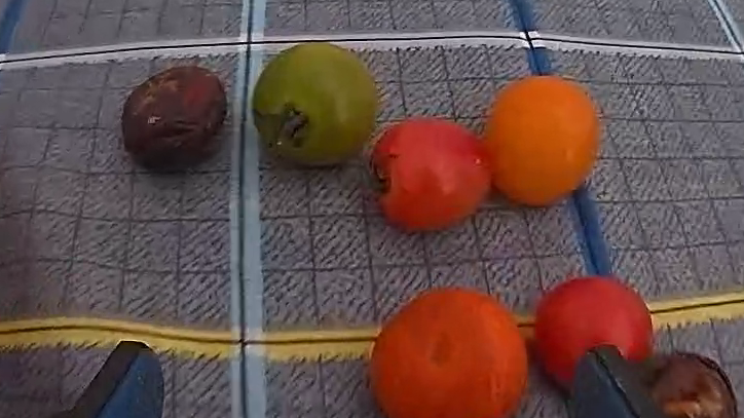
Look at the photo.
If this photo were flipped upside down, would the red tomato located at column 593, row 329 appear below the green tomato located at column 315, row 103?

no

Using clock directions with 12 straight ahead, is the dark purple fruit located at column 173, row 116 nearer 3 o'clock or 9 o'clock for someone behind the camera facing the same way?

9 o'clock

If this photo were printed on thin paper and held up to a light, would the dark wrinkled fruit located at column 697, row 393 look to the left or right of the dark purple fruit located at column 173, row 116 when seen from the front?

right

Is the dark wrinkled fruit located at column 697, row 393 the wrong answer to 'which is more to the left in this image, the dark wrinkled fruit located at column 697, row 393 or the green tomato located at column 315, row 103?'

yes

